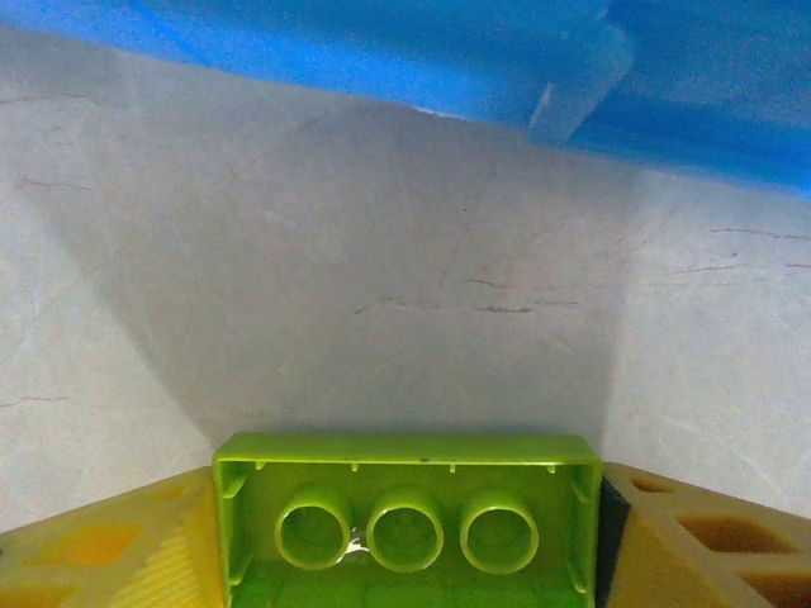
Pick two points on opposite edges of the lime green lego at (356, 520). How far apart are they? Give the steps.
Actual span ≈ 6.4 cm
Endpoints: (218, 520), (596, 520)
Apparent span = 596 - 218 = 378 px
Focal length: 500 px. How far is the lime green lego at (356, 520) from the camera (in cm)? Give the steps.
Distance from the camera = focal length * actual span / apparent span = 500 * 6.4 / 378 = 8.5 cm
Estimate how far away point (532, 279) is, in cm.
8.9
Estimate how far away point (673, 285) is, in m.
0.09
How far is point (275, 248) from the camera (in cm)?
9.0
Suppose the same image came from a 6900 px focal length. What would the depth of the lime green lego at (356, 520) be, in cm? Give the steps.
Distance from the camera = focal length * actual span / apparent span = 6900 * 6.4 / 378 = 116.8 cm
